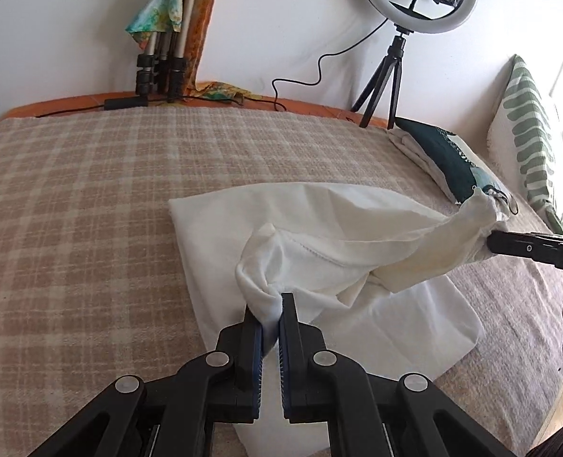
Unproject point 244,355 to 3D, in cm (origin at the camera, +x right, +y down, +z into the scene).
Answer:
(-1.1, 3.8, 8.1)

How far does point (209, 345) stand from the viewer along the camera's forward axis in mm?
160

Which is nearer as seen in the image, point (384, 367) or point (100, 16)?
point (384, 367)

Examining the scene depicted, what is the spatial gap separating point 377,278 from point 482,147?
3.063ft

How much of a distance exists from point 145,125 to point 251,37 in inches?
9.75

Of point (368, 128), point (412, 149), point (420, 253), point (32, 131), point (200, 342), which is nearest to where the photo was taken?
point (200, 342)

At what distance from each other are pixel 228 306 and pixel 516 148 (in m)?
0.99

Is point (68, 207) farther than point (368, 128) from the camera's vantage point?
No

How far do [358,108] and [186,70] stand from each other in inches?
15.10

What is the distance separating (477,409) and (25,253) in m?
0.38

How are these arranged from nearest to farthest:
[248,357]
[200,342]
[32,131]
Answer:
[248,357], [200,342], [32,131]

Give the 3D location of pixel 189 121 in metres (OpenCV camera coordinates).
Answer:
(-0.123, -0.143, 0.359)

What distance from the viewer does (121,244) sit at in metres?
0.20

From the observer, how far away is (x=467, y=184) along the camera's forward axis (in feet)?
1.23

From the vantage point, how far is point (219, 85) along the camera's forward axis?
1.491 feet

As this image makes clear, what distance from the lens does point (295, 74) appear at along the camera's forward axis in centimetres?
50.4

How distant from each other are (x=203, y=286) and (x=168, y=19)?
0.36 meters

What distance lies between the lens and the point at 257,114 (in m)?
0.43

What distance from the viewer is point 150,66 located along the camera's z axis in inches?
13.68

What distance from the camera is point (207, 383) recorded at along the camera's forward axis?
0.222ft

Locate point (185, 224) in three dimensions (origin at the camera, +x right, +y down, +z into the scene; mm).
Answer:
(-74, -3, 216)

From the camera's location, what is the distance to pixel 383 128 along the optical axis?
55.9 cm

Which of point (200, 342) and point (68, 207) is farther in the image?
point (68, 207)
